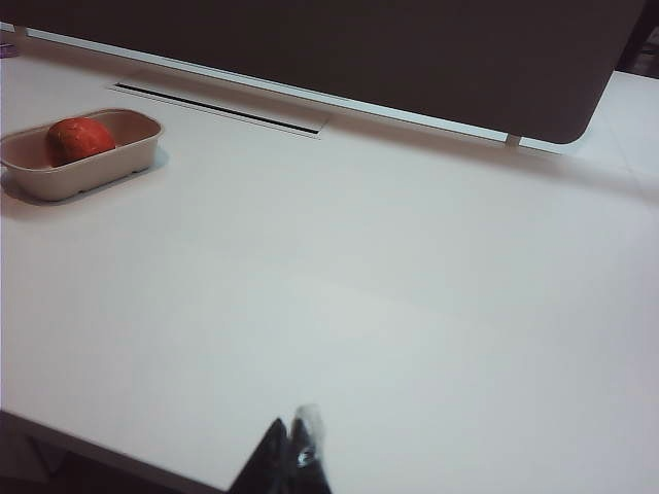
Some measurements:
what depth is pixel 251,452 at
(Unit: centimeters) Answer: 33.0 centimeters
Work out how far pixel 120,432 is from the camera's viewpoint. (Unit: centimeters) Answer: 32.9 centimeters
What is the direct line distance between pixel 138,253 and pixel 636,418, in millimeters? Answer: 483 millimeters
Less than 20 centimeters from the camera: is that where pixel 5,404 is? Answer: no
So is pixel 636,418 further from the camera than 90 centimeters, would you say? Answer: no
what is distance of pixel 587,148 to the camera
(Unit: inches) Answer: 33.7 inches
